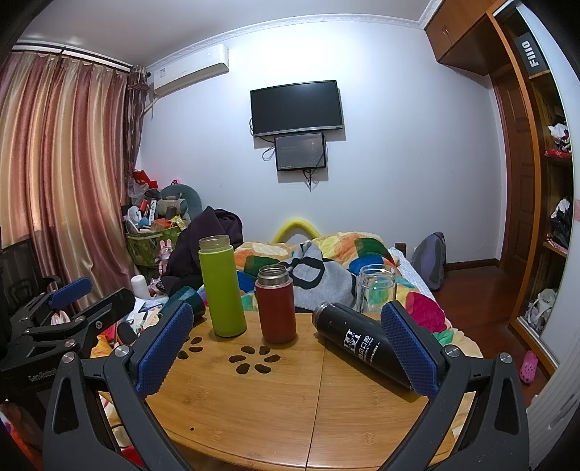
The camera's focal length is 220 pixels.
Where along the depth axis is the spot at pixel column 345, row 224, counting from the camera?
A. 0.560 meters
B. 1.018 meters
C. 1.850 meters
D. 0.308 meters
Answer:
C
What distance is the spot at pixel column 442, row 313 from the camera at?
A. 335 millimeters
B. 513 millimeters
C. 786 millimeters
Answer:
B
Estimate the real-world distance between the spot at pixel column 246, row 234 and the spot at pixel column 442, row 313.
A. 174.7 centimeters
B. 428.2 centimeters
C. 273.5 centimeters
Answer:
A
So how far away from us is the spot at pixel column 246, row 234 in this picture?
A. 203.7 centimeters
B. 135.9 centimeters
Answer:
A
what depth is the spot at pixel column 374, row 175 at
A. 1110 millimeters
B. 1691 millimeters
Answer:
B
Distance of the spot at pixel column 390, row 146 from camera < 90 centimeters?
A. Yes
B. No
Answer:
B
